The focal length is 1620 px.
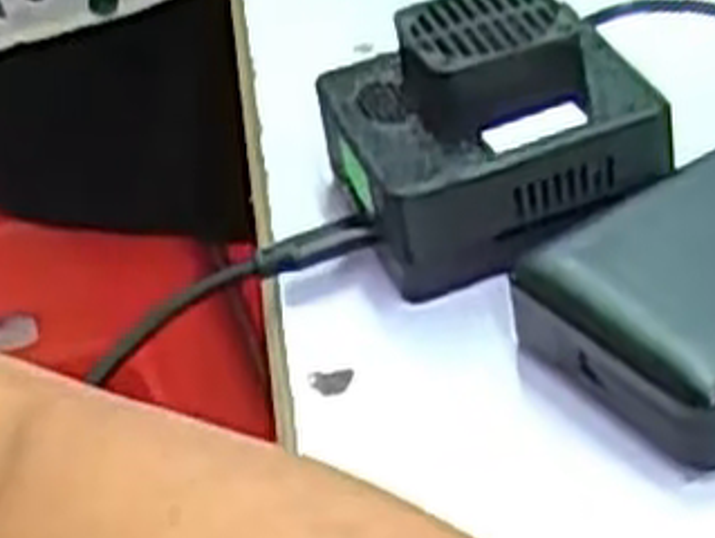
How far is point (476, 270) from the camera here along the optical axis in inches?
16.23

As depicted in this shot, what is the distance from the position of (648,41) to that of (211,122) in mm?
513

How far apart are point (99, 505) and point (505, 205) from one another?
0.199m

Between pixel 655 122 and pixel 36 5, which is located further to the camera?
pixel 36 5

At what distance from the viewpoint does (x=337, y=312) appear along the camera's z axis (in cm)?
42.2

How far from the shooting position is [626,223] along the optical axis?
388 mm

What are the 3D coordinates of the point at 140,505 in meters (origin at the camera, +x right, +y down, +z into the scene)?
(-0.030, 0.033, 0.227)

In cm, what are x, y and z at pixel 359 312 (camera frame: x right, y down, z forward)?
(0.1, 1.1, 41.9)

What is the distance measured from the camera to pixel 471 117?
1.373ft

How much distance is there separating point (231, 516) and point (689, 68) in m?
0.293

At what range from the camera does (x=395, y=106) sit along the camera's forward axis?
17.02 inches

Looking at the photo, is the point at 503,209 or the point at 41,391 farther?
the point at 503,209

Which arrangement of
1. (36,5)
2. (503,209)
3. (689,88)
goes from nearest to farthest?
(503,209) → (689,88) → (36,5)

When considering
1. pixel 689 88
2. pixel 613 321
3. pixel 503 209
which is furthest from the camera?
pixel 689 88

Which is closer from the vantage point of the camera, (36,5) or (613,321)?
(613,321)

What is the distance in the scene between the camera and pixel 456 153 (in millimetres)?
411

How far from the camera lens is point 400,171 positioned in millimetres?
417

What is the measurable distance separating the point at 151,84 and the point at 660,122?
0.534 meters

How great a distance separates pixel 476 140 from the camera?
419mm

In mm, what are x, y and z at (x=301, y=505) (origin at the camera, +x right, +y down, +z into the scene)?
(-8, 33, 226)

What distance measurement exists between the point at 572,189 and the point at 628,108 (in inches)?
0.99

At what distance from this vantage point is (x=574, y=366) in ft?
1.220

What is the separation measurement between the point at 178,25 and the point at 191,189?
0.103 metres
